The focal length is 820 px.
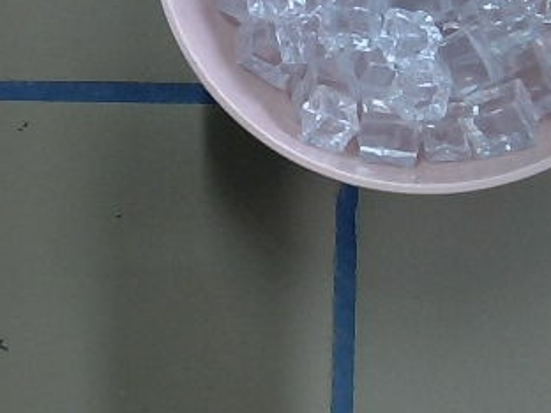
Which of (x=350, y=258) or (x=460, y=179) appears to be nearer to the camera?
(x=460, y=179)

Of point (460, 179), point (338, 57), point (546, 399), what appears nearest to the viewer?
point (460, 179)

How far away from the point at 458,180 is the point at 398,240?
0.097 m

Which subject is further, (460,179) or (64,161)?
(64,161)

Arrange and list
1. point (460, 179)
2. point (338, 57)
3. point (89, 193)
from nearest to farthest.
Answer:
1. point (460, 179)
2. point (338, 57)
3. point (89, 193)

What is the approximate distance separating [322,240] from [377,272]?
0.098 ft

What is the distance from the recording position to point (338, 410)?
1.273ft

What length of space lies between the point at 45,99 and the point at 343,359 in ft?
0.635

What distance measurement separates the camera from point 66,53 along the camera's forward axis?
0.405 m

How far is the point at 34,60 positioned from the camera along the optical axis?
407 mm

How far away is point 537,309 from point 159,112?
20.3 cm

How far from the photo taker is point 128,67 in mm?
402

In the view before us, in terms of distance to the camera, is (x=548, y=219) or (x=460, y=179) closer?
(x=460, y=179)

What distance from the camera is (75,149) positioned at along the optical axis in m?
0.404

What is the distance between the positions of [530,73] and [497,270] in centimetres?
10.1

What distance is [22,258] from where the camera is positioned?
0.406 metres

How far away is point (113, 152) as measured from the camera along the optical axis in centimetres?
40.2

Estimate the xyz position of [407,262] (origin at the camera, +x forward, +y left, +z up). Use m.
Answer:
(0.385, -0.062, -0.026)

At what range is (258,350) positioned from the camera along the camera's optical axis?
393 millimetres

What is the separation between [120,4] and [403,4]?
5.95 inches

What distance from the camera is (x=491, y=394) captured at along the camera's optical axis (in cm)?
38.0

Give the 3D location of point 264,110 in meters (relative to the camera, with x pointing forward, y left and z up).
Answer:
(0.326, 0.005, 0.039)

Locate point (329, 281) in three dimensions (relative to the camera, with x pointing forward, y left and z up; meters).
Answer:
(0.389, -0.026, -0.035)
